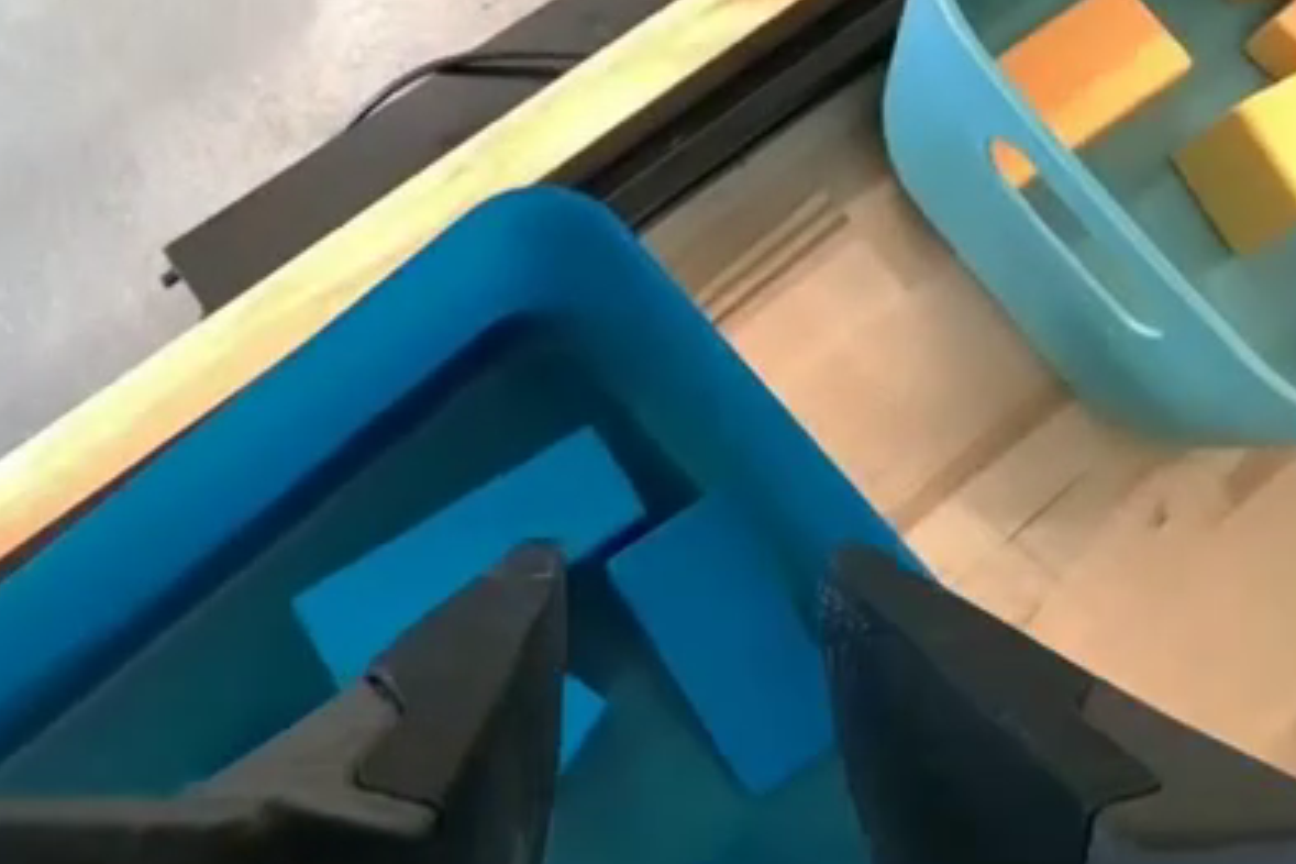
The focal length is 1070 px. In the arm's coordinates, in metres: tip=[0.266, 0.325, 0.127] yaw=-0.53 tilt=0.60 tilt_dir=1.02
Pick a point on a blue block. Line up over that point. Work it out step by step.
Blue block: at (697, 582)
Where the gripper would land: (659, 638)
Gap right in the picture ≈ 0.008 m
Gap up in the picture ≈ 0.012 m
Picture right, in the arm's axes = (cos(yaw), sin(yaw)) = (cos(-0.53), sin(-0.53)) = (0.863, -0.506)
Picture up, in the arm's axes = (-sin(yaw), cos(yaw)) = (0.506, 0.863)
Move = gap right × picture right + gap up × picture up = 0.008 × (0.863, -0.506) + 0.012 × (0.506, 0.863) = (0.013, 0.006) m
Goal = tip + move = (0.266, 0.325) + (0.013, 0.006) = (0.279, 0.331) m
Distance to move = √(0.013² + 0.006²) = 0.014 m
Already lined up (within 0.02 m)? 0.014 < 0.02, so yes
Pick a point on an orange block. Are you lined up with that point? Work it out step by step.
Orange block: at (1103, 57)
Where the gripper would land: (659, 638)
Gap right in the picture ≈ 0.109 m
Gap up in the picture ≈ 0.137 m
Picture right, in the arm's axes = (cos(yaw), sin(yaw)) = (cos(-0.53), sin(-0.53)) = (0.863, -0.506)
Picture up, in the arm's axes = (-sin(yaw), cos(yaw)) = (0.506, 0.863)
Move = gap right × picture right + gap up × picture up = 0.109 × (0.863, -0.506) + 0.137 × (0.506, 0.863) = (0.163, 0.063) m
Goal = tip + move = (0.266, 0.325) + (0.163, 0.063) = (0.429, 0.388) m
Distance to move = √(0.163² + 0.063²) = 0.175 m
Lined up (within 0.02 m)? 0.175 ≥ 0.02, so no
